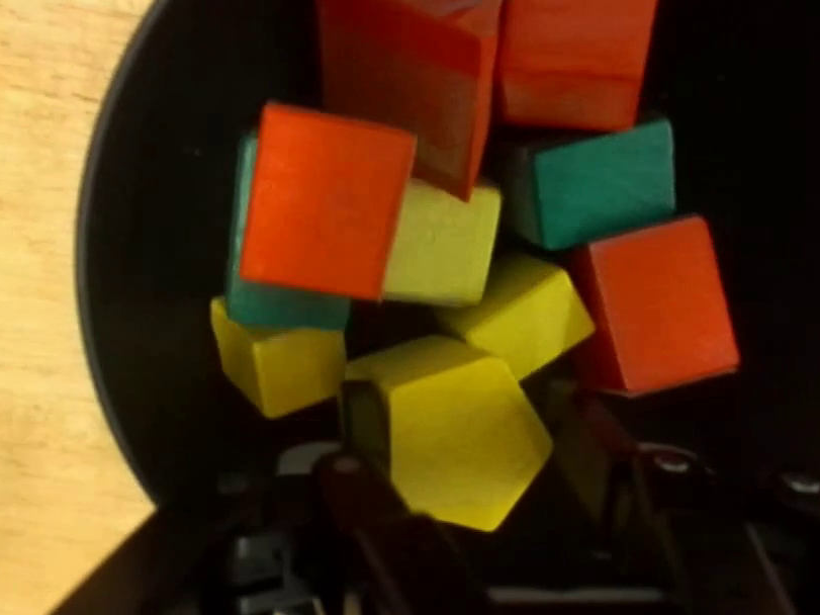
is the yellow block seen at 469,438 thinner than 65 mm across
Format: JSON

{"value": true}

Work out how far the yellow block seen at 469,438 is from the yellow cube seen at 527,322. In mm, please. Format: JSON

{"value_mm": 31}

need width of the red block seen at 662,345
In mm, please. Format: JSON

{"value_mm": 28}

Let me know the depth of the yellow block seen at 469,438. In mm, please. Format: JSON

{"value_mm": 157}

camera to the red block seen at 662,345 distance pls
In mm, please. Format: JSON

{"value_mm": 166}

